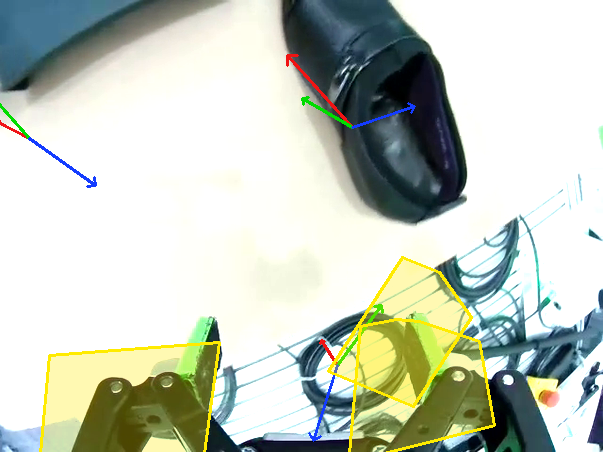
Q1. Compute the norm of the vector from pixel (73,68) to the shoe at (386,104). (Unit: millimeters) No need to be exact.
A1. 277 mm

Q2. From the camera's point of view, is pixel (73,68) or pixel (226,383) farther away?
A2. pixel (226,383)

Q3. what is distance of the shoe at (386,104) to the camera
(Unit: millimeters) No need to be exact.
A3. 247 mm

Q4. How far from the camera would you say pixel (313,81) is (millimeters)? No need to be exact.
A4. 250 mm

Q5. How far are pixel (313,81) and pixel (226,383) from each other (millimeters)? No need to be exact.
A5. 423 mm

